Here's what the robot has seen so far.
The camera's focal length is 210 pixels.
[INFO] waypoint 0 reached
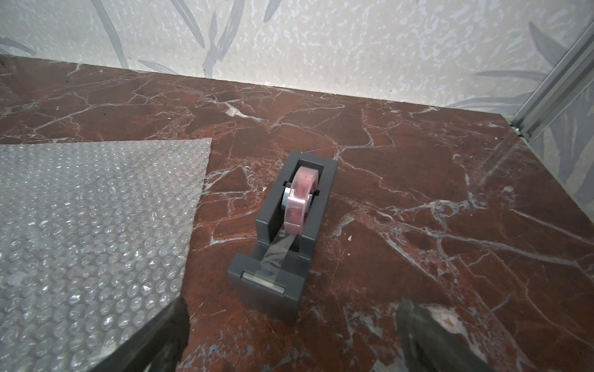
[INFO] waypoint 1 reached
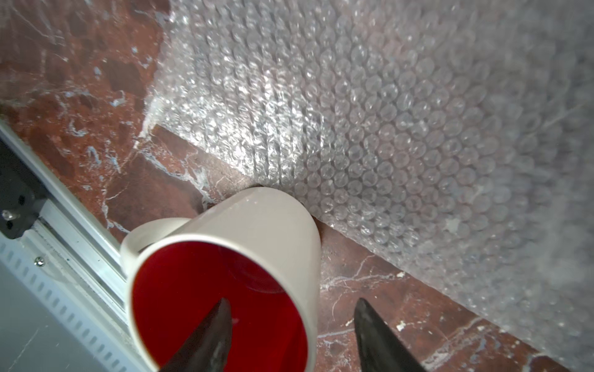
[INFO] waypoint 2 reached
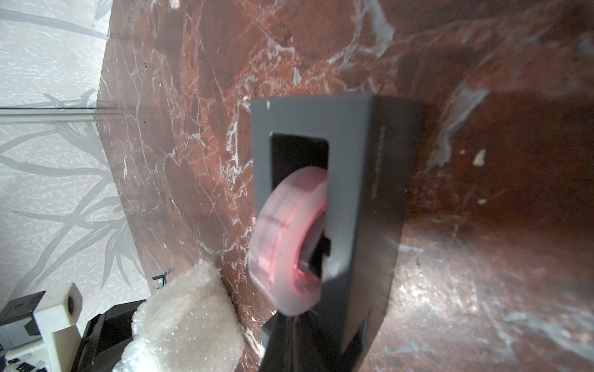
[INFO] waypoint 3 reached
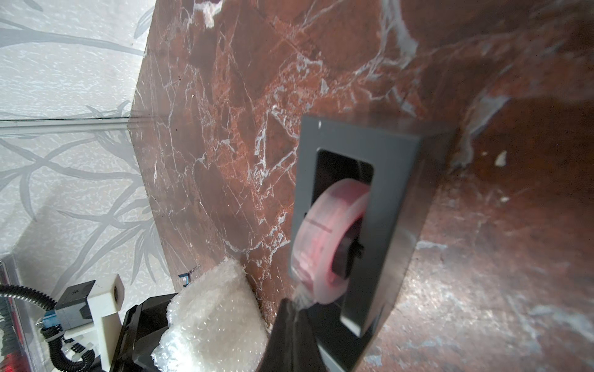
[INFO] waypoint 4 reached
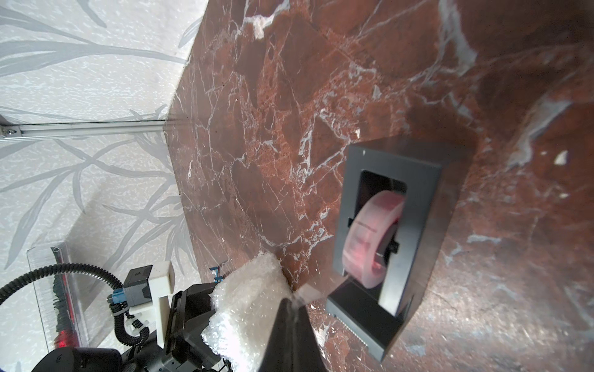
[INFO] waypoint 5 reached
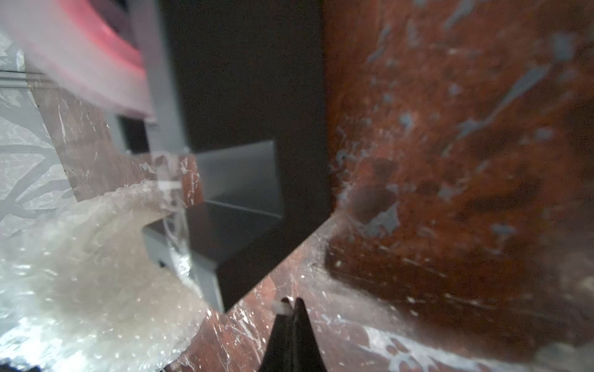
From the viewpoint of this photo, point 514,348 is 65 mm away.
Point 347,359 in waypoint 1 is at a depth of 175 mm.
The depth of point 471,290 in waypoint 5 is 68 mm.
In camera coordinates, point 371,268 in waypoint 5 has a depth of 87 mm.
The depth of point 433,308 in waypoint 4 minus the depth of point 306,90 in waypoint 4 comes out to -50 mm.
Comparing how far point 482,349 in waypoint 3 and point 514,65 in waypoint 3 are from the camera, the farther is point 482,349 in waypoint 3.
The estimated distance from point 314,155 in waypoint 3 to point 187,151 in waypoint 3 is 308 mm.
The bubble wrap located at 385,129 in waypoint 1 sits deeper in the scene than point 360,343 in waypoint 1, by 45 mm.
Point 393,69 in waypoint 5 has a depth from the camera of 64 mm.
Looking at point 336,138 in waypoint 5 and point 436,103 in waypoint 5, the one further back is point 336,138 in waypoint 5.
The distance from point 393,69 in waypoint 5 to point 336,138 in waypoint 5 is 27 mm.
